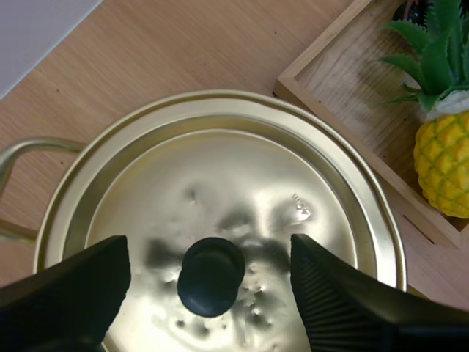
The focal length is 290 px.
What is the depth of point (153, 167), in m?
0.14
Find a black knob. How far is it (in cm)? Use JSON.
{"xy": [212, 273], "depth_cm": 10.5}
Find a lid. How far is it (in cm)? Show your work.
Location: (239, 168)
Opposite edges: (44, 221), (393, 221)
Span in pixels = 393 − 44 = 349 px
Physical span ≈ 16.3 cm
Depth = focal length × physical span ÷ span in pixels = 290 × 16.3 ÷ 349 = 13.5 cm
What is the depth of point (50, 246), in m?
0.13
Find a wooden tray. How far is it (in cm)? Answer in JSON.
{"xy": [338, 80], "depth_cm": 20.3}
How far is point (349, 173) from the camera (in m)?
0.14
